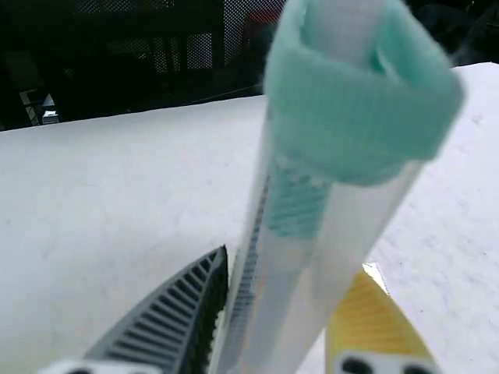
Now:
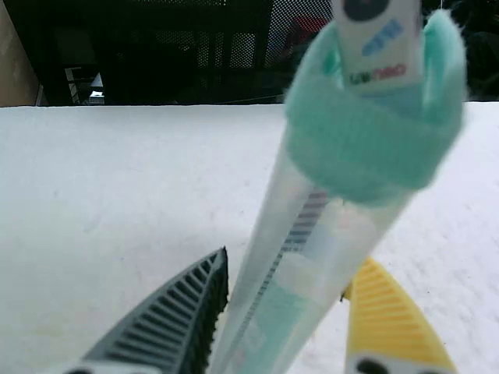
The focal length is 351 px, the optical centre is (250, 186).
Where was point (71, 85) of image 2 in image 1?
[28, 108]
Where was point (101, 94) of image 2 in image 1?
[55, 113]
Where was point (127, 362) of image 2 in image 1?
on the gripper
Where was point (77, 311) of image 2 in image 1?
[40, 339]
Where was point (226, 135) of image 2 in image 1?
[188, 137]
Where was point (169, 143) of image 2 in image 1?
[128, 152]
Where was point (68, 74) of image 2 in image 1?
[23, 98]
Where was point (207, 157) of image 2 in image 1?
[170, 162]
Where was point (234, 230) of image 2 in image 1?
[203, 233]
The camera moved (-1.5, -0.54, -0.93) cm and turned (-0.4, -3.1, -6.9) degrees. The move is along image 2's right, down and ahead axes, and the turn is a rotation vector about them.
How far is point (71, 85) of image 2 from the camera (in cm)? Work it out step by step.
In image 1: (28, 108)
Lens distortion: small
With the camera's turn undone = (28, 108) rotated by (0.4, 3.1, 6.9) degrees = (64, 84)
Shift in x = 64 - 71 = -7 px, too small to triangulate
Depth ≈ 160.3 cm
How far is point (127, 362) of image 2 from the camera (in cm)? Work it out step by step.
In image 1: it moves with the camera, so can't triangulate
Depth ≈ 7.9 cm
